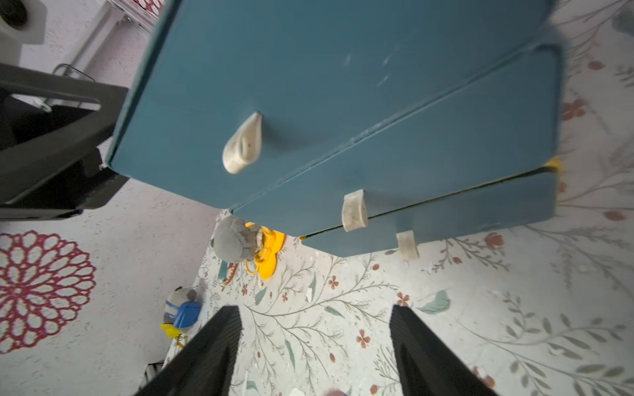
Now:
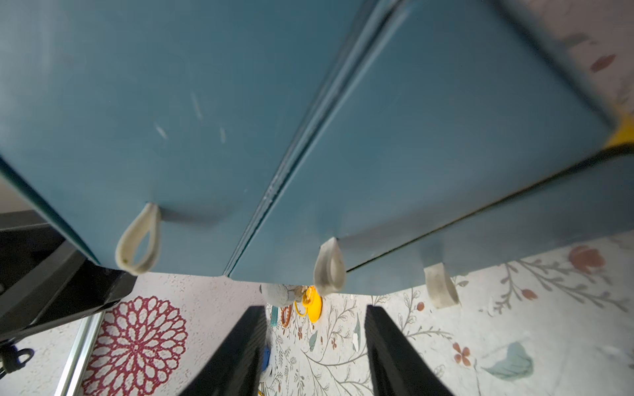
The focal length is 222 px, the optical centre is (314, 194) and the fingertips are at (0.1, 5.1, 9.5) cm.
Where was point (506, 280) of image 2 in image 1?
[444, 250]
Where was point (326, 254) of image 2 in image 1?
[354, 200]
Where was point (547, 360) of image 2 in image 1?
[459, 300]
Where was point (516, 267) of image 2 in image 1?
[452, 242]
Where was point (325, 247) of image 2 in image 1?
[351, 196]
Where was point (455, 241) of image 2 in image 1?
[422, 217]
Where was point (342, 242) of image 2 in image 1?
[365, 197]
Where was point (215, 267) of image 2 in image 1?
[230, 199]
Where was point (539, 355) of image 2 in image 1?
[455, 298]
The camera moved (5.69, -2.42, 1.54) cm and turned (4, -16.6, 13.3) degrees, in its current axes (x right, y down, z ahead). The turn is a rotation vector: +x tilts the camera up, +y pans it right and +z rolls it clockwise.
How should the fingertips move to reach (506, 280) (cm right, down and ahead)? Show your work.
Same point in image 1: (444, 250)
Lens distortion: small
Corrected for the turn = (444, 250) rotated by (-4, 16.6, -13.3) degrees = (571, 235)
Parallax in x = 571 - 506 = 65 px
Pixels from centre = 571 - 314 = 257 px
Depth = (focal length × move right - pixels from centre × move ahead) / parallax = (222 × 5.69 - 257 × 1.54) / 65 = (1263.18 - 395.78) / 65 = 867.4 / 65 = 13.3 cm
Right of the camera ≈ 11.5 cm
Down from the camera ≈ 4.8 cm
Offset = (right, down, depth) - fingertips = (11.5, 4.8, 13.3) - (0.1, 5.1, 9.5) = (11.4, -0.3, 3.8) cm
If I closed now, would that point be between the fingertips? no
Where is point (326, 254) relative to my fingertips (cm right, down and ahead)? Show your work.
Same point in image 1: (354, 200)
Lens distortion: small
Corrected for the turn = (354, 200) rotated by (-4, 16.6, -13.3) degrees = (428, 199)
Parallax in x = 428 - 326 = 102 px
Pixels from centre = 428 - 314 = 114 px
Depth = (focal length × move right - pixels from centre × move ahead) / parallax = (222 × 5.69 - 114 × 1.54) / 102 = (1263.18 - 175.56) / 102 = 1087.62 / 102 = 10.7 cm
Right of the camera ≈ 0.6 cm
Down from the camera ≈ 2.7 cm
Offset = (right, down, depth) - fingertips = (0.6, 2.7, 10.7) - (0.1, 5.1, 9.5) = (0.5, -2.4, 1.2) cm
If I closed now, would that point be between the fingertips? no
